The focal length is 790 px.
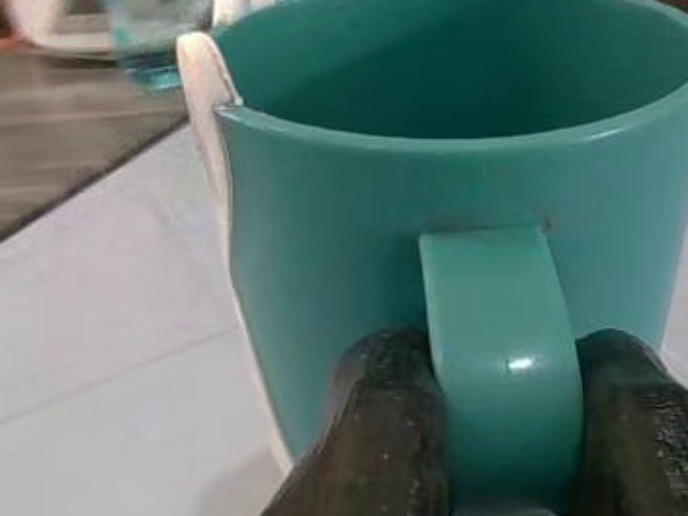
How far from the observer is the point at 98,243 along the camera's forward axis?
0.392m

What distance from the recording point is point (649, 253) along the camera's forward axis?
0.375 feet

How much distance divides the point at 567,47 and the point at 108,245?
0.282 metres

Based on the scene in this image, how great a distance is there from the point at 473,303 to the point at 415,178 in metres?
0.017

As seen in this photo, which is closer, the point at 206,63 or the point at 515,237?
the point at 515,237

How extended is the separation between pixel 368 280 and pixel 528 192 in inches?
0.94

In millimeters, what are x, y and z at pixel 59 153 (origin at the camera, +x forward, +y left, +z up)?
(548, 187, 68)

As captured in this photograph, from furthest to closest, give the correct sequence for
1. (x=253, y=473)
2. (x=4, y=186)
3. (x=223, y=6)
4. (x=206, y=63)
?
1. (x=4, y=186)
2. (x=253, y=473)
3. (x=223, y=6)
4. (x=206, y=63)

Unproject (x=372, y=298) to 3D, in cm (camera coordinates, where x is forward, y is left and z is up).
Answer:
(10.5, -0.4, -0.5)

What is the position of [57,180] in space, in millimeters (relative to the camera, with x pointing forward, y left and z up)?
(491, 169, 45)

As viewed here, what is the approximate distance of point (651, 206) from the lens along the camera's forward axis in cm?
10.7

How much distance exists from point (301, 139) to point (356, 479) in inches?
1.79

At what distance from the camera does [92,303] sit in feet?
1.085

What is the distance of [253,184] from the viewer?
109 millimetres

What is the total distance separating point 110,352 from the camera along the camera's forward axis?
29.2cm

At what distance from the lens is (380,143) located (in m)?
0.092

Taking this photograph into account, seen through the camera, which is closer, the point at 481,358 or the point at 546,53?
the point at 481,358

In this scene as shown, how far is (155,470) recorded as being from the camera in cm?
22.5

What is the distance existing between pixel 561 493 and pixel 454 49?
0.115 meters

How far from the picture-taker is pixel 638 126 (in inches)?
3.72

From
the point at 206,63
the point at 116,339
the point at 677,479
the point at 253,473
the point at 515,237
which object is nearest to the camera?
the point at 677,479

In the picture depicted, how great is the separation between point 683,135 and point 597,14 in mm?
55
